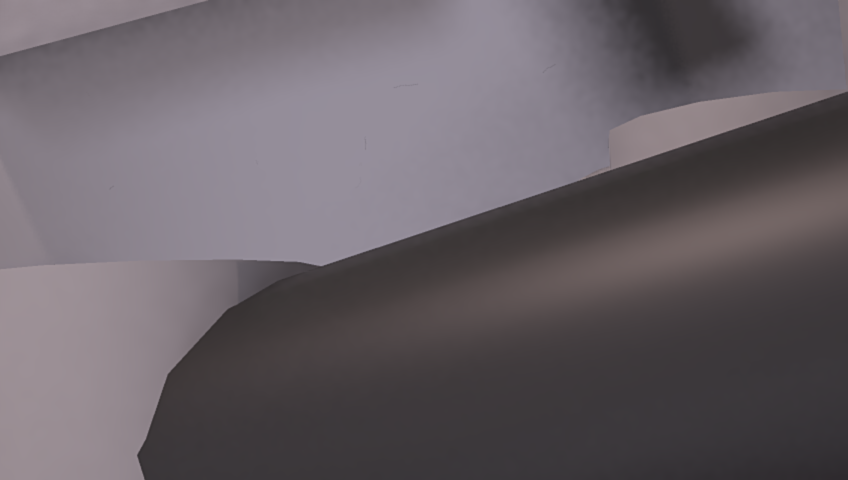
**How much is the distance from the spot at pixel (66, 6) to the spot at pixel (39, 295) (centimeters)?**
approximately 31.2 centimetres

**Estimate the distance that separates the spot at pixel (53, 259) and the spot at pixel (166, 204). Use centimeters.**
approximately 6.9 centimetres

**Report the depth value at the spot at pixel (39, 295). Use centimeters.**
approximately 23.1 centimetres

